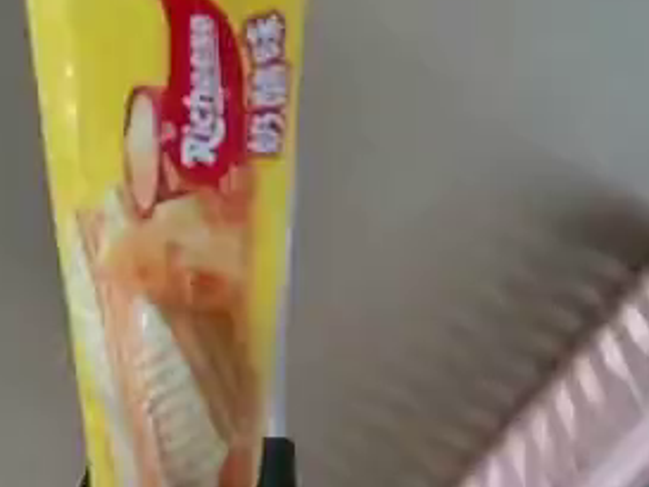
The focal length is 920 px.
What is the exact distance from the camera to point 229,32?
96 millimetres

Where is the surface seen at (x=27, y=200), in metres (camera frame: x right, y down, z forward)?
(-0.161, -0.023, 0.488)

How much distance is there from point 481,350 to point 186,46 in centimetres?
40.8

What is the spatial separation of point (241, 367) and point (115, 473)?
20mm

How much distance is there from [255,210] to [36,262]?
0.421 m

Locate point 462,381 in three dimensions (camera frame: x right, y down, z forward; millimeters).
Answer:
(70, 70, 490)

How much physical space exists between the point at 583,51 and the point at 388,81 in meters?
0.094

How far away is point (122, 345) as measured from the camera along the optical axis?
0.103 m

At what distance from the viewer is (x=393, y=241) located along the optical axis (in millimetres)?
475

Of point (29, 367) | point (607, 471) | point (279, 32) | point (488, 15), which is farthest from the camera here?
point (29, 367)

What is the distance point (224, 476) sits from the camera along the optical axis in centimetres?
10.9

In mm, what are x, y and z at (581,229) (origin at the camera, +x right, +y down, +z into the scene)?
(125, -8, 466)

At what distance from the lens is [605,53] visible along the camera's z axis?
1.457 ft

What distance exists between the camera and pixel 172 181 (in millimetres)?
99

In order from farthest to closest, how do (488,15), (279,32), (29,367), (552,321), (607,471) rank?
1. (29,367)
2. (552,321)
3. (488,15)
4. (607,471)
5. (279,32)

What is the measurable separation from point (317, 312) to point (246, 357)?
1.255 ft

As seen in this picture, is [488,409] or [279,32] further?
[488,409]

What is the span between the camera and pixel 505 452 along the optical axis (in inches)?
18.83

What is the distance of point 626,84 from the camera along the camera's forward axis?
44.7 centimetres

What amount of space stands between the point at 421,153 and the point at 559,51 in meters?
0.082

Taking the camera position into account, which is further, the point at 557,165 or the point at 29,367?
the point at 29,367

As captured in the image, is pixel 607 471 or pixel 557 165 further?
pixel 557 165

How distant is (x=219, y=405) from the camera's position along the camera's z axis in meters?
0.107
